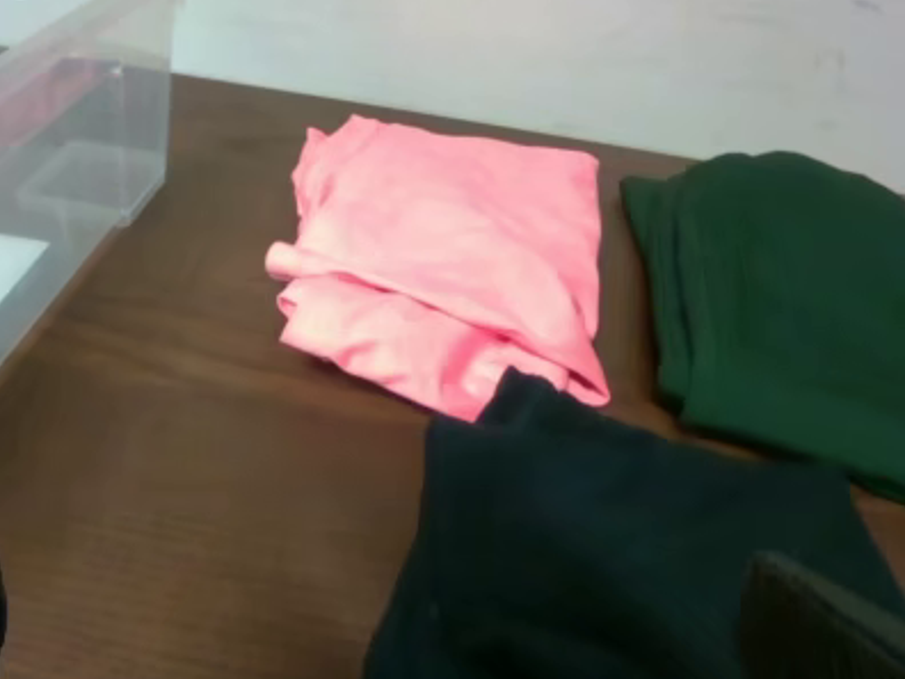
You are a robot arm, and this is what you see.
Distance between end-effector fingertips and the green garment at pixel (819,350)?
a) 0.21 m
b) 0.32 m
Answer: b) 0.32 m
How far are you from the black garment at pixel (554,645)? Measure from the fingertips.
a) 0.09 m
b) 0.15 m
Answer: b) 0.15 m
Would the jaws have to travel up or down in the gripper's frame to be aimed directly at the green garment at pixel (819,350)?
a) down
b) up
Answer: a) down
